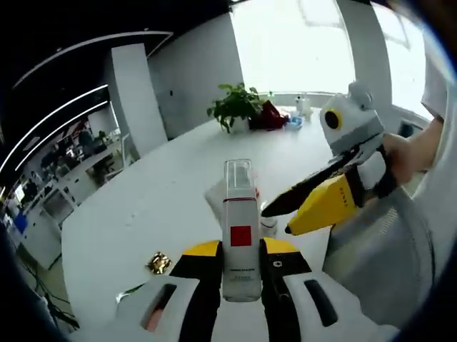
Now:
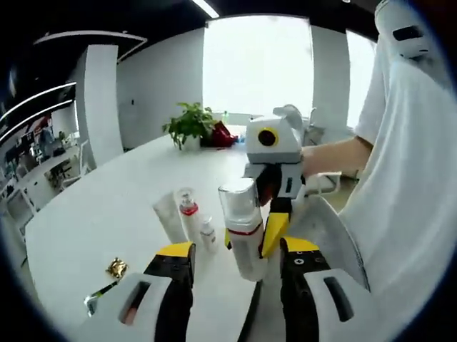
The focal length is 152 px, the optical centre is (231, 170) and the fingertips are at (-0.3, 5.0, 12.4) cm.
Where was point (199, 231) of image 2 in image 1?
[259, 222]
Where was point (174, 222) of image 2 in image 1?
[224, 213]
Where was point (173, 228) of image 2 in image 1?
[223, 219]
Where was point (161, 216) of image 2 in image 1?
[213, 205]
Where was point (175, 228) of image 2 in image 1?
[224, 220]
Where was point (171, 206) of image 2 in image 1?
[222, 195]
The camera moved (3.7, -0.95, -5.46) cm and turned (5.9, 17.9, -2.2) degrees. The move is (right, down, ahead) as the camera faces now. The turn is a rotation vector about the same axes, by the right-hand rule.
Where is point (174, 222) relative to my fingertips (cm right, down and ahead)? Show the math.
Same point in image 1: (224, 213)
Lens distortion: too large to triangulate
Depth by eye ≈ 29.2 cm
Right of the camera ≈ -12.1 cm
Down from the camera ≈ 11.0 cm
Offset = (right, down, depth) − fingertips = (-12.1, 11.0, 29.2) − (-0.3, 5.0, 12.4) = (-11.8, 6.0, 16.8) cm
Would closing now pinch that exact spot? no
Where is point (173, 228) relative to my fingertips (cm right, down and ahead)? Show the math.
Same point in image 1: (223, 219)
Lens distortion: too large to triangulate
Depth by eye ≈ 28.9 cm
Right of the camera ≈ -12.5 cm
Down from the camera ≈ 12.3 cm
Offset = (right, down, depth) − fingertips = (-12.5, 12.3, 28.9) − (-0.3, 5.0, 12.4) = (-12.2, 7.3, 16.5) cm
Would closing now pinch that exact spot? no
